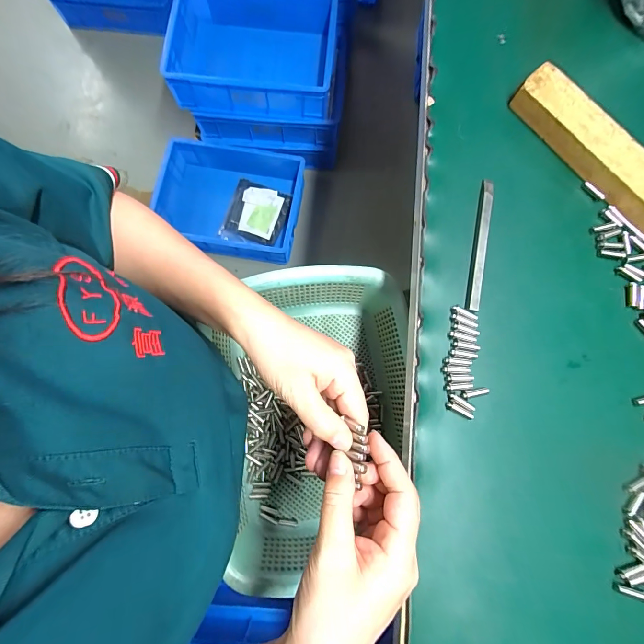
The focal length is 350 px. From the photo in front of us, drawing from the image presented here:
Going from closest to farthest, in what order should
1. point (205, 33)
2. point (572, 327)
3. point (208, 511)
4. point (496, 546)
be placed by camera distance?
point (208, 511) < point (496, 546) < point (572, 327) < point (205, 33)

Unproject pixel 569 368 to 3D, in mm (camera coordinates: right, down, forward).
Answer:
(201, 38, 286)

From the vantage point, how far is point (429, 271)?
295 mm

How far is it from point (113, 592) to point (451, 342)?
259 millimetres

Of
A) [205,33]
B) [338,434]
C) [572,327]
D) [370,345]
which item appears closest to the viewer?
[338,434]

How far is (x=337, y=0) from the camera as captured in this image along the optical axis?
0.904 metres

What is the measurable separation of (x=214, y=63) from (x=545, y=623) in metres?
1.385

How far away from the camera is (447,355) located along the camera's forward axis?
11.20 inches

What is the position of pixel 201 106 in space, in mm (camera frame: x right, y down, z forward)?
(-314, -563, 923)

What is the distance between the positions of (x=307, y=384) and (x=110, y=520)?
4.95 inches

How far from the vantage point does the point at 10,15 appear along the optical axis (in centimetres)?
131.0

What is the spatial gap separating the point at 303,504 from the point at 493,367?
0.844 feet

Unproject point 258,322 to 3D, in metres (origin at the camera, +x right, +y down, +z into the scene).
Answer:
(-0.045, 0.000, 0.254)

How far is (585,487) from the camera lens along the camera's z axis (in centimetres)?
26.6

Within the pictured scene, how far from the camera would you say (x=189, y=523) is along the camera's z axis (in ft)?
0.631

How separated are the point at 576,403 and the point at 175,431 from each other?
0.296 meters

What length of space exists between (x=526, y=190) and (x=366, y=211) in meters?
0.873

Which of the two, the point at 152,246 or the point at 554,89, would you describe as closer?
the point at 152,246

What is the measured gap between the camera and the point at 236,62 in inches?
42.30

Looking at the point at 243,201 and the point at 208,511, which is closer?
the point at 208,511

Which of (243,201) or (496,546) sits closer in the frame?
(496,546)

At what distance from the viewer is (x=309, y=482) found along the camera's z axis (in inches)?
15.80

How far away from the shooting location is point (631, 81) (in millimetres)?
362
